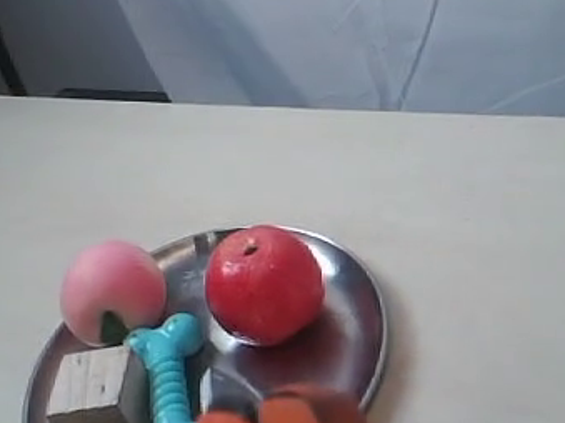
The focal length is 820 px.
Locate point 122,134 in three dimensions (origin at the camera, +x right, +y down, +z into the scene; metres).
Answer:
(-0.172, -0.083, 0.880)

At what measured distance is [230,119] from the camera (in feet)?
2.75

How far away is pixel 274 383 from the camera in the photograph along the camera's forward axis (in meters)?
0.54

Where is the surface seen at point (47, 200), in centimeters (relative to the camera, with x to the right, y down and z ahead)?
(-23.3, -1.1, 81.0)

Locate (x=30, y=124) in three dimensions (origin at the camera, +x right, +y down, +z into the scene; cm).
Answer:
(-29.5, -10.3, 96.2)

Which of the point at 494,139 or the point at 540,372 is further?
the point at 494,139

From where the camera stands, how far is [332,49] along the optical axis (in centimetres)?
92.1

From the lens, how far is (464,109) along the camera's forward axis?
34.84 inches

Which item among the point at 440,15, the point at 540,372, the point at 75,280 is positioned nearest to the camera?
the point at 540,372

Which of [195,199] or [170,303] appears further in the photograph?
[195,199]

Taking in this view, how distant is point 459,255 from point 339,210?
0.12m

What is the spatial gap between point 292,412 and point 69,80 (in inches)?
53.41

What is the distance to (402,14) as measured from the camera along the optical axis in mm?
850

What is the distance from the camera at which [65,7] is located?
126.9cm

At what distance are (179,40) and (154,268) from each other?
0.52m

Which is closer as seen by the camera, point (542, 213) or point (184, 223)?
point (542, 213)

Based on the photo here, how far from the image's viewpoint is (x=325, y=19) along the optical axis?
0.90 meters

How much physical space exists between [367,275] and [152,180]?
29.1cm

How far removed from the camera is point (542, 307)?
1.742 ft

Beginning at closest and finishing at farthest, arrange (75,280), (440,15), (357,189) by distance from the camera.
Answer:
(75,280) < (357,189) < (440,15)

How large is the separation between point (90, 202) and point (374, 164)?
276 millimetres

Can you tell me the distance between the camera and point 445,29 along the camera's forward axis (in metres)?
0.83

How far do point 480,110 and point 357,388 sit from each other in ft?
1.50
